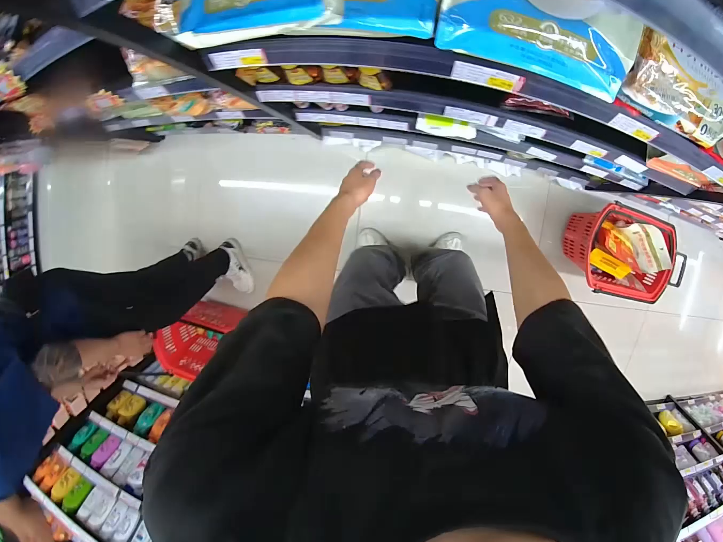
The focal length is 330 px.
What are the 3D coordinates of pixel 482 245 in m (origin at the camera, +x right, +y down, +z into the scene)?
(0.482, -0.103, 1.252)

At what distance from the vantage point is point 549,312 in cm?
35.0

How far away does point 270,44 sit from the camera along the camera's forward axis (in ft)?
1.227

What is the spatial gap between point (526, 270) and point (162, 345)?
138.2 centimetres

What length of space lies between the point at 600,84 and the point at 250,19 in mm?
455

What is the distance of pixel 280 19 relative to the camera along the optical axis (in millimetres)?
297

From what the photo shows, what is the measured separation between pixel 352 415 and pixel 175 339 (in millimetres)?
1302

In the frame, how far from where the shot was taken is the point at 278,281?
399 millimetres

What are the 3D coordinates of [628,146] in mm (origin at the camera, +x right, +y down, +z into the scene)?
(597, -290, 525)

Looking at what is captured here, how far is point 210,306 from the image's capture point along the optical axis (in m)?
1.458

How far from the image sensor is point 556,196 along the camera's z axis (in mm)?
1168

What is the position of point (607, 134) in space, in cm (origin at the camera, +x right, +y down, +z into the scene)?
(53.1, -30.6, 52.6)

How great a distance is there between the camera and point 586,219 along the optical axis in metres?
1.005

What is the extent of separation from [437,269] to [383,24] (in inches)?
24.41

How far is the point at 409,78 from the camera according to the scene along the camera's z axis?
21.79 inches

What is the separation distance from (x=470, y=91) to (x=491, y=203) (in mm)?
231

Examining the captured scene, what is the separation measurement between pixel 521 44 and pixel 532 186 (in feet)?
3.367

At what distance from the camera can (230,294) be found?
4.587 feet
